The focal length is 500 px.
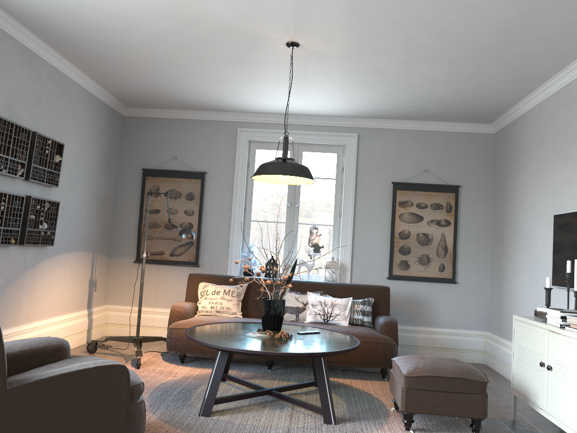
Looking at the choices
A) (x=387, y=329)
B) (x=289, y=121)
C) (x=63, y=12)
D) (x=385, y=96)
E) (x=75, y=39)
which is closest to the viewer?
(x=63, y=12)

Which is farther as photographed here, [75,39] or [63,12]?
[75,39]

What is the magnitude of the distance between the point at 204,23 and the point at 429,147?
3.25 m

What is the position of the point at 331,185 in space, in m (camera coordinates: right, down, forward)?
(0.51, -0.33, 5.97)

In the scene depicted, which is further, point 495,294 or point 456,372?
point 495,294

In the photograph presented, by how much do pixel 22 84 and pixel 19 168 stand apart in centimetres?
68

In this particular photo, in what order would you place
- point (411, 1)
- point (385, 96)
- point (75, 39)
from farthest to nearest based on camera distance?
1. point (385, 96)
2. point (75, 39)
3. point (411, 1)

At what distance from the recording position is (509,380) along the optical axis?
192 inches

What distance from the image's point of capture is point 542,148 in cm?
458

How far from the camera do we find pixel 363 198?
5.89 metres

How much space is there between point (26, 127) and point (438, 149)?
4.30m

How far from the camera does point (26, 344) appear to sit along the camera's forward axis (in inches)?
106

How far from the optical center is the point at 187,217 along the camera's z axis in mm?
5947

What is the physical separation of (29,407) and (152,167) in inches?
168

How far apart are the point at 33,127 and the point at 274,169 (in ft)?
7.21

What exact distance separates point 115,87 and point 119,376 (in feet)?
12.3

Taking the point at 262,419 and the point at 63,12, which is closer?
the point at 262,419

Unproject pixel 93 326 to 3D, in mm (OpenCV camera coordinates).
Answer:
(-2163, 1250, 5536)

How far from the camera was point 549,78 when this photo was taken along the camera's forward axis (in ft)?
14.1

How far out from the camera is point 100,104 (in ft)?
18.0

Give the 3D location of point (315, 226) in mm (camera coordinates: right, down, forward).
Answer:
(318, 156, 5942)

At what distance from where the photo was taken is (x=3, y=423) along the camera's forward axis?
78.1 inches

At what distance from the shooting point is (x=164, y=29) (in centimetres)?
378
